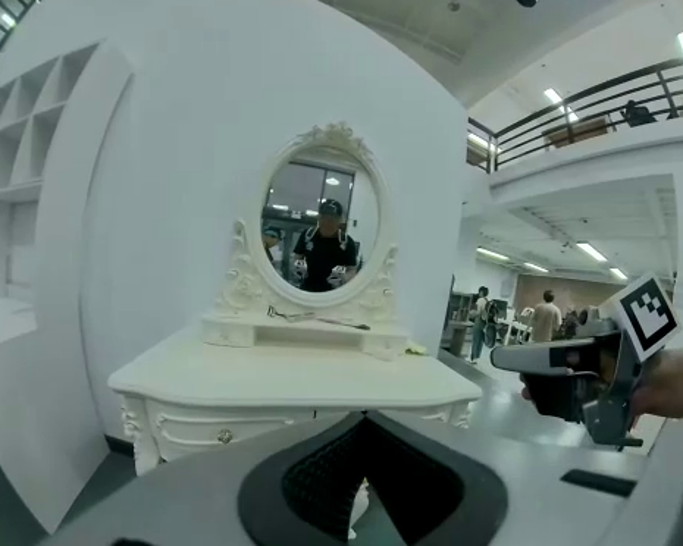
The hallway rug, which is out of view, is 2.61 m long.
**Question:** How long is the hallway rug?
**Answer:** 2.61 m

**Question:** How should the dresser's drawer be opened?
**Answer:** Grip the small knob on its front and pull it straight out gently, without pushing on the mirror.

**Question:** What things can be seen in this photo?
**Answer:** A dressing table with a mirror, white shelves, a railing, people, ceiling lights and hand-held grippers.

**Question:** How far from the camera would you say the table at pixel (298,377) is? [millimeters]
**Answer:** 518 mm

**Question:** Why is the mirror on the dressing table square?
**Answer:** The mirror isn't square; it is oval.

